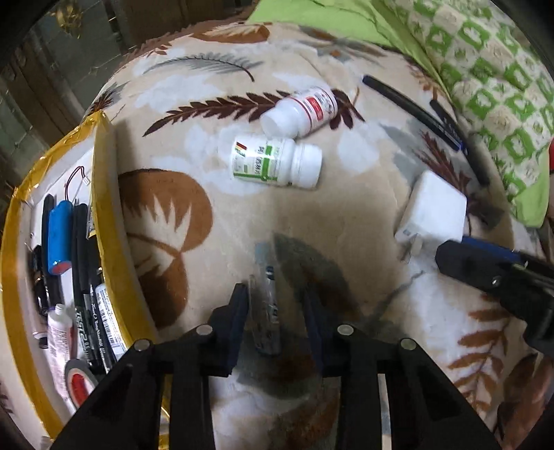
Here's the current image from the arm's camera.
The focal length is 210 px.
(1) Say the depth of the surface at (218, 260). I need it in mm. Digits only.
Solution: 126
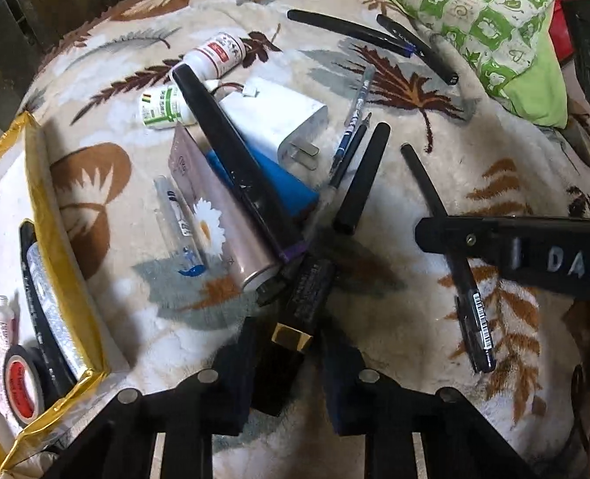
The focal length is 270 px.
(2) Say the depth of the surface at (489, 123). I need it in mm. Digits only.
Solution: 151
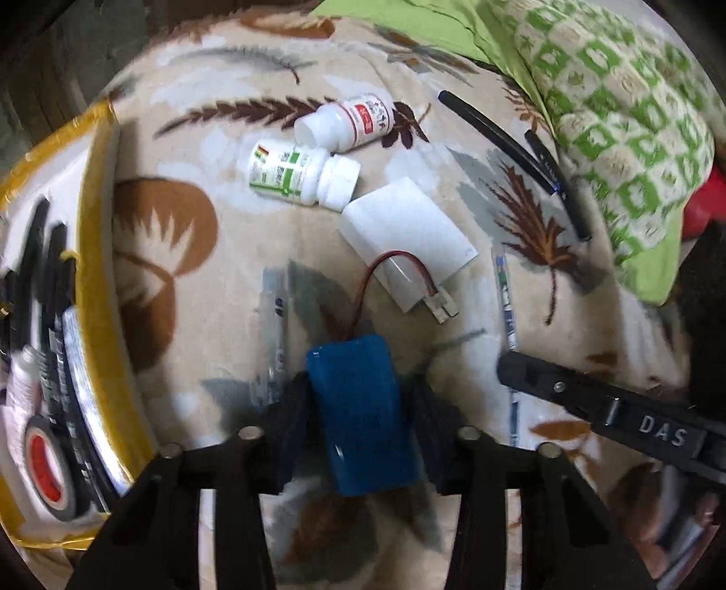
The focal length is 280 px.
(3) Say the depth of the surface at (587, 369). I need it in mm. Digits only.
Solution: 141
